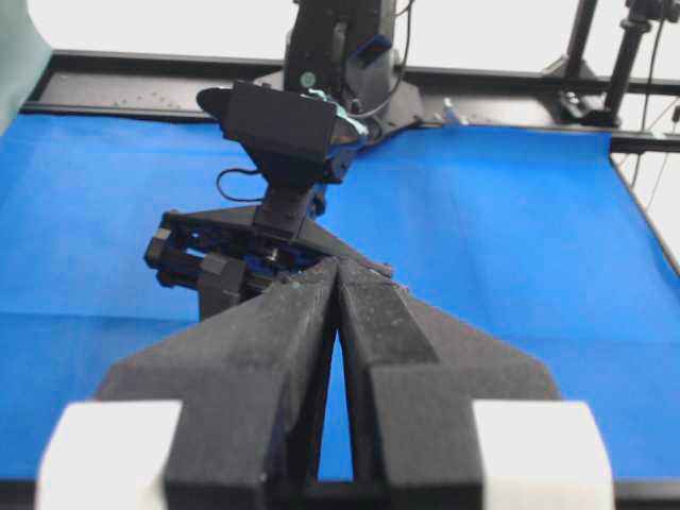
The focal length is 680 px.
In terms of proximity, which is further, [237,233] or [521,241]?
[521,241]

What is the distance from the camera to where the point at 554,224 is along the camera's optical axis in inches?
24.55

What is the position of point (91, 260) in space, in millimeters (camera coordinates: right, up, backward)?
(-191, -8, -545)

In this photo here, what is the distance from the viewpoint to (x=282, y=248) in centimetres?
36.0

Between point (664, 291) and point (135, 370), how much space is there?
0.576 metres

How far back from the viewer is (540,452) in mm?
51

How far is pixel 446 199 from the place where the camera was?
0.647 m

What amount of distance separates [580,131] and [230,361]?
74.0 centimetres

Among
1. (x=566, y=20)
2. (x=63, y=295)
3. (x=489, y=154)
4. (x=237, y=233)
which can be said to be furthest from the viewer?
(x=566, y=20)

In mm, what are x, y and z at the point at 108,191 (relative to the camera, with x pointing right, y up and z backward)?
(-203, 55, -627)

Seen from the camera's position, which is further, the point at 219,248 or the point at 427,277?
the point at 427,277

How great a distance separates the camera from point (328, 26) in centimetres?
60.1

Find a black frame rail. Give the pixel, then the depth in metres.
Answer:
(509, 81), 0.843 metres

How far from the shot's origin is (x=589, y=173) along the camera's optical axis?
70.1 centimetres

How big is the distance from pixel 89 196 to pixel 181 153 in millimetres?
110

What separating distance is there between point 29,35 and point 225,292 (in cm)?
58.7

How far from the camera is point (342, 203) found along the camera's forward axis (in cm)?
63.3

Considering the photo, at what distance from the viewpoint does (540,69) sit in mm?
862
